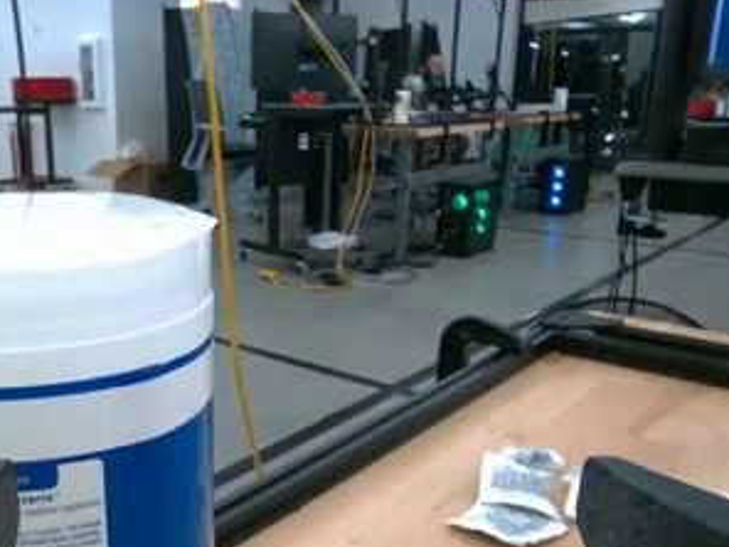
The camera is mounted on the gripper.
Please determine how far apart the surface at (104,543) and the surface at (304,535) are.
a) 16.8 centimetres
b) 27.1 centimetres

b) 27.1 centimetres

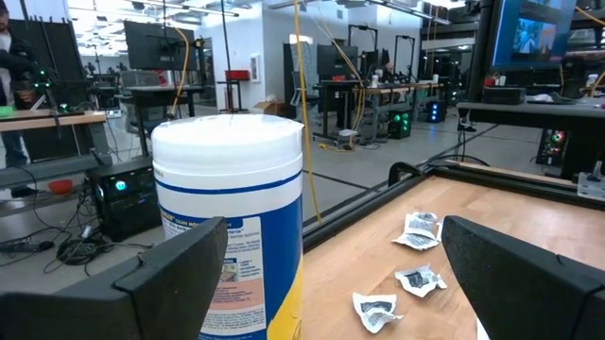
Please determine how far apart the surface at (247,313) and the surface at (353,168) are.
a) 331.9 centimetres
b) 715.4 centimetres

a) 331.9 centimetres

